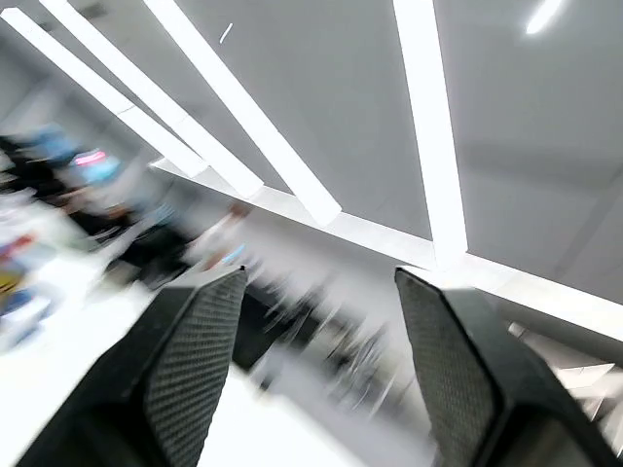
How far is the spot at (204, 418) from where the picture was taken? (in millimetres) Answer in a sentence.
The camera sees the spot at (204, 418) at a depth of 74 millimetres.
Find the depth of the spot at (223, 305). (in millimetres) Answer in a sentence.
Along the camera's viewing axis, the spot at (223, 305) is 84 millimetres out.
distance camera the spot at (186, 439)
(in millimetres) Answer in a sentence.
Along the camera's viewing axis, the spot at (186, 439) is 65 millimetres out.
What is the distance between the camera and the spot at (567, 125)? (in millimetres) Answer in a sentence.
The range from the camera to the spot at (567, 125) is 1763 millimetres.
